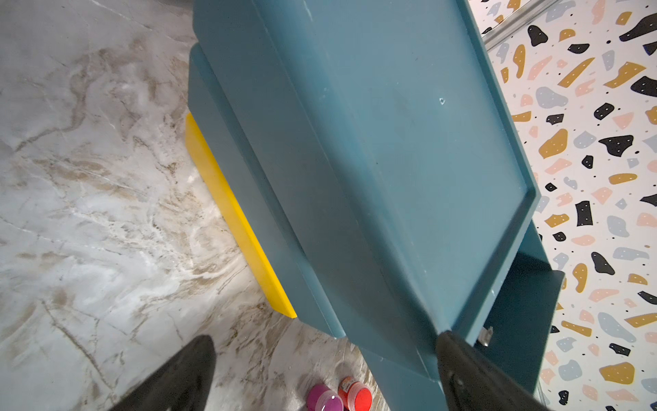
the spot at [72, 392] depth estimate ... 18.5 cm
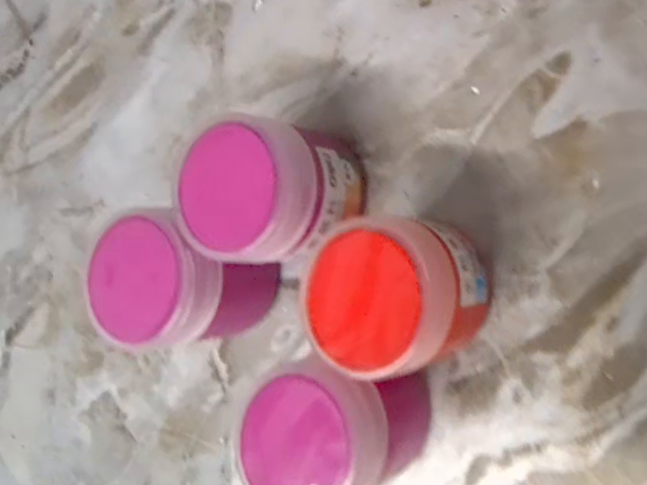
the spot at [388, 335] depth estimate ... 15.2 cm
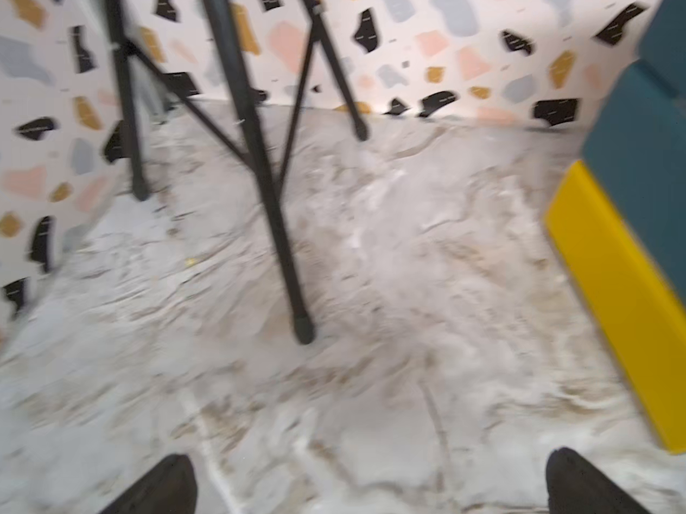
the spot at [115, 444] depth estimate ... 25.7 cm
